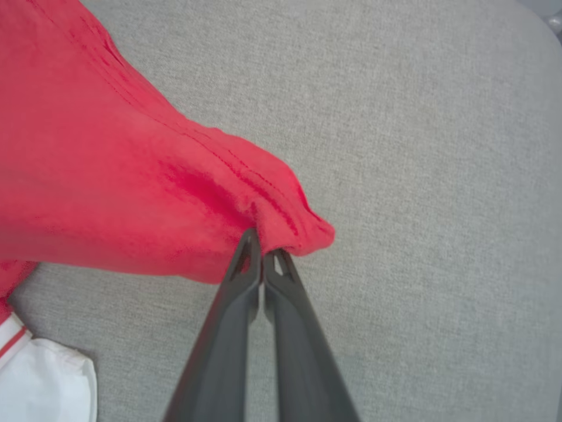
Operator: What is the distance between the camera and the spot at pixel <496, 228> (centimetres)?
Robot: 22.7 cm
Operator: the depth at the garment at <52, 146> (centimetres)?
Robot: 15.9 cm
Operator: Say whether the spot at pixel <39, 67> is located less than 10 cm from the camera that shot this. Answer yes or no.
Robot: No
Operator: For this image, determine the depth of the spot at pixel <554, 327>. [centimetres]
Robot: 22.7 cm
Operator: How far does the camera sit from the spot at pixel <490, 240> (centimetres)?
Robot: 22.4 cm
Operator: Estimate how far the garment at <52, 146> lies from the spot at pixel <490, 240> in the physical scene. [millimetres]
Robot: 304 mm
